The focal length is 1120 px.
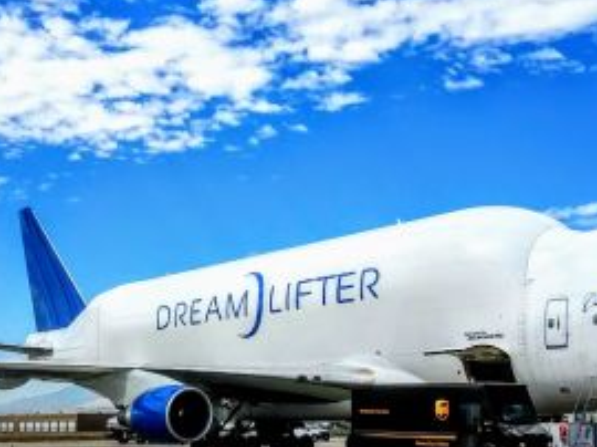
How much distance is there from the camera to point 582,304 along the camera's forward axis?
1018 inches

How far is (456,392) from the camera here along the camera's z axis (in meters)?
25.6

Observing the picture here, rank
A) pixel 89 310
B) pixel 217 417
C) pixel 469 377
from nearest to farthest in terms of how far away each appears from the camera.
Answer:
pixel 469 377 < pixel 217 417 < pixel 89 310

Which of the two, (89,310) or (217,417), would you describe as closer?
(217,417)

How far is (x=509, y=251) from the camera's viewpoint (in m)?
28.5

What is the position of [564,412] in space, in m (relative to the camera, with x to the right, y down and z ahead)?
(6.56, 4.67, 27.37)

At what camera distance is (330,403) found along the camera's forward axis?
33608 mm

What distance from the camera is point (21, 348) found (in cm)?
4388

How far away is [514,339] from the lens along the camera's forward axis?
89.6 ft

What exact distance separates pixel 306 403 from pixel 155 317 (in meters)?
9.24

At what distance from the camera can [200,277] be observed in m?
39.9

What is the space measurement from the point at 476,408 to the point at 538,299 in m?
3.39

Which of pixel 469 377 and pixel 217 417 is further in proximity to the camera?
pixel 217 417

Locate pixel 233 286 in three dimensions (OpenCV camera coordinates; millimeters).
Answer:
(-2168, 2118, 37071)

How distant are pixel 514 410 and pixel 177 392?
1002 cm

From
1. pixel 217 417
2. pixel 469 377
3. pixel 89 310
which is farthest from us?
pixel 89 310

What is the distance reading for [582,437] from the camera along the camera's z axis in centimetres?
2722

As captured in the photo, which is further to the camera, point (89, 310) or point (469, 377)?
point (89, 310)

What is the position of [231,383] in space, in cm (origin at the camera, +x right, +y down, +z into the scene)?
(-202, 482, 3320)

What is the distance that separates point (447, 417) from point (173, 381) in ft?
39.1

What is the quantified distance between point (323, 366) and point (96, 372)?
28.1 feet

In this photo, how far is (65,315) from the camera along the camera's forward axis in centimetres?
4899

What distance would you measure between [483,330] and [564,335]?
8.58 feet
